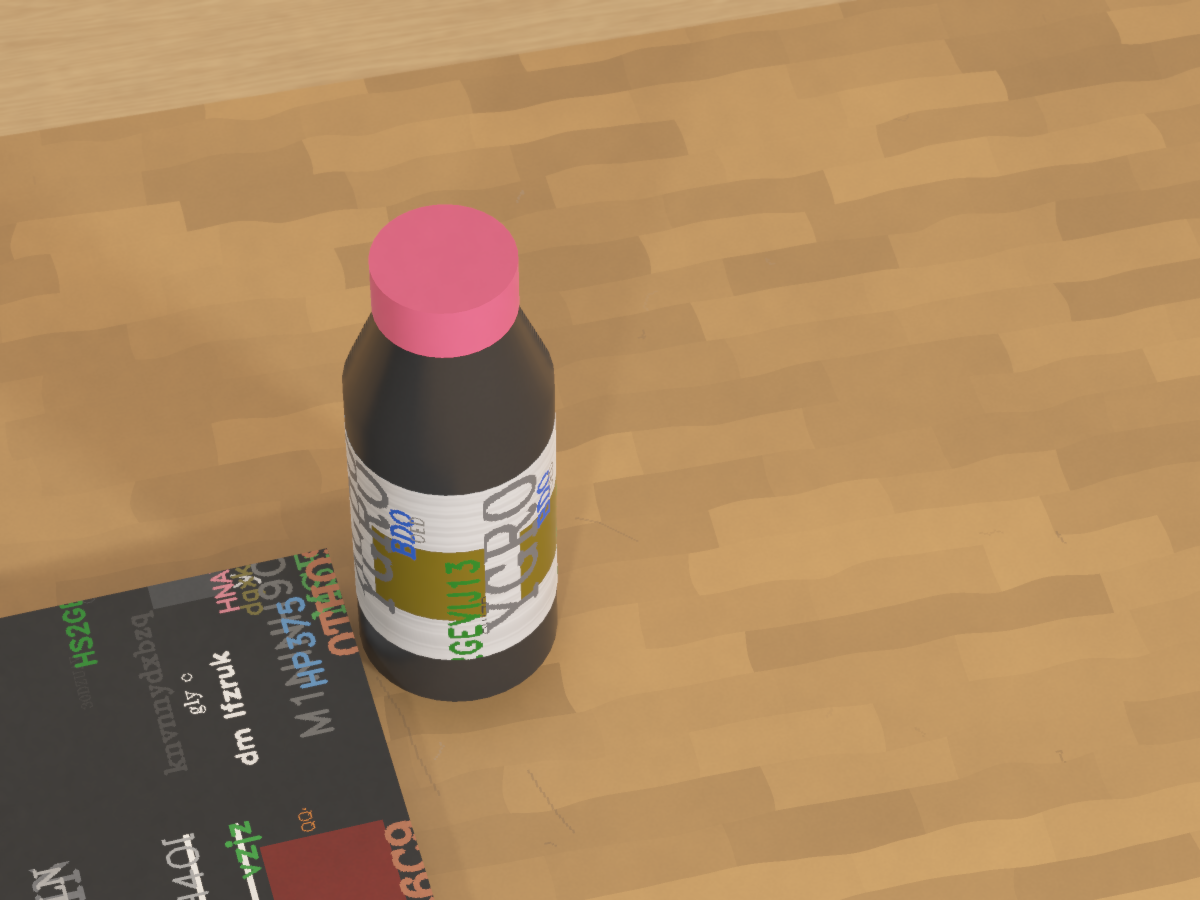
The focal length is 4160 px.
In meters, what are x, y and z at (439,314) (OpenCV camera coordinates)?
(-0.032, -0.027, 0.821)

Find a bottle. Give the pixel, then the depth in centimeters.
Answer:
[451, 461], 84.4 centimeters

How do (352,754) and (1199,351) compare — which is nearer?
(352,754)

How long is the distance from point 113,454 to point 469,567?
119mm

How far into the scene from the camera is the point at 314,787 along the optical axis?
87.8 cm

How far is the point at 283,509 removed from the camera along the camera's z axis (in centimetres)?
94.1

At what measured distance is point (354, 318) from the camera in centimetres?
97.9

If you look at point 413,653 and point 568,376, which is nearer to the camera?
point 413,653

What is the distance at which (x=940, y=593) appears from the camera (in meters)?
0.93

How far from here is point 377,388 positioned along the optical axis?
842mm

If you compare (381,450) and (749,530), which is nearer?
(381,450)

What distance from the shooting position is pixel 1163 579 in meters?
0.93

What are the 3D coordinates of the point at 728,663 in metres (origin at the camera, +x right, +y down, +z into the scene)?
(0.028, 0.047, 0.912)

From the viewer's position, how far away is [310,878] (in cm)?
86.3

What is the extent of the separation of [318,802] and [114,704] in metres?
0.05

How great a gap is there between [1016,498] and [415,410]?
0.554 ft

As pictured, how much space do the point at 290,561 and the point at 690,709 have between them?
0.10 meters

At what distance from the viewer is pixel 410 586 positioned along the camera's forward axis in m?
0.88
